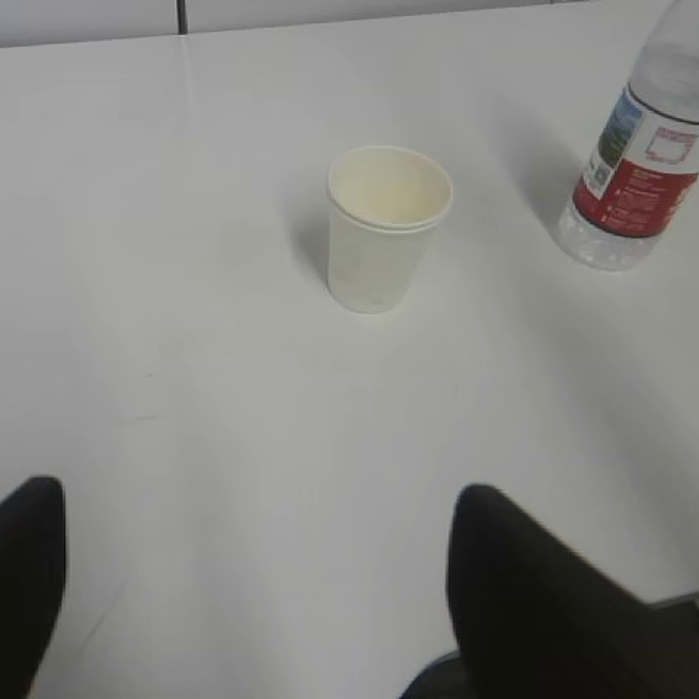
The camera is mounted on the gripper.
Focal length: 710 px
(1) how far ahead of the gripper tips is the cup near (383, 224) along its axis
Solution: 0.277 m
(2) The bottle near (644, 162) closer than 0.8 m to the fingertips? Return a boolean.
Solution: true
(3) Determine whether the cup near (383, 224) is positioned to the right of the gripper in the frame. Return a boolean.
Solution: true
